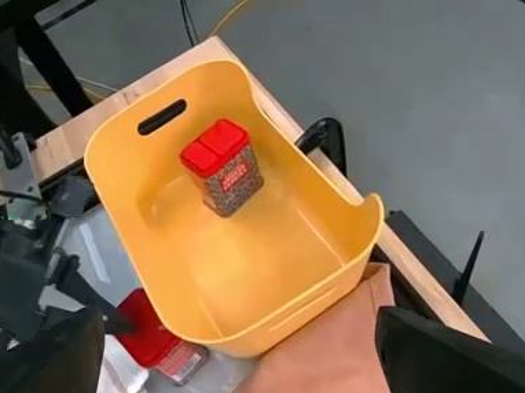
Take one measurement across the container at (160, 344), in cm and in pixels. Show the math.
True span ≈ 9.6 cm
Edge pixels: (118, 305), (192, 375)
Span in pixels = √((192 - 118)² + (375 - 305)²) = 102 px
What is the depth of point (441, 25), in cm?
159.8
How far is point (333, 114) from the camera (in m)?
1.560
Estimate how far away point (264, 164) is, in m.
0.505
